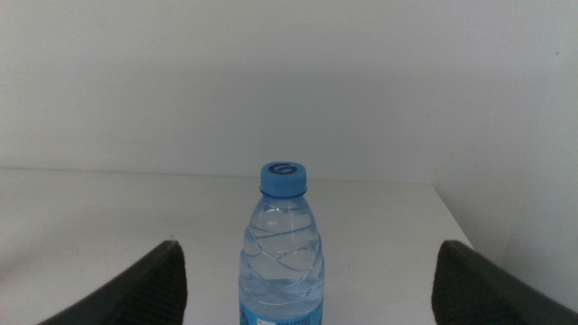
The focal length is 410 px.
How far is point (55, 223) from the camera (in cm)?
50.2
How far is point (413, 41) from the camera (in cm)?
57.5
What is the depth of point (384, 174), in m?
0.656
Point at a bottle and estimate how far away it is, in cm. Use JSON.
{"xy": [282, 266], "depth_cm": 26.9}
